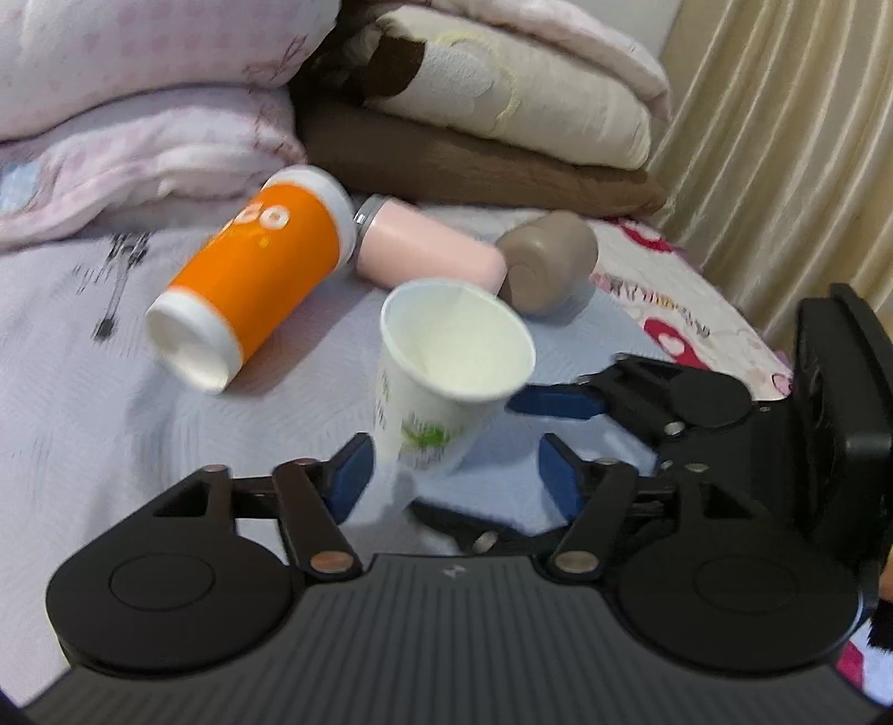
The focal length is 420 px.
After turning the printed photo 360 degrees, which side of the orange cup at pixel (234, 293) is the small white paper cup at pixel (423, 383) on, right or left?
right
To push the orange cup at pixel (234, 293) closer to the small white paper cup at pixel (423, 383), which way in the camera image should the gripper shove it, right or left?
right
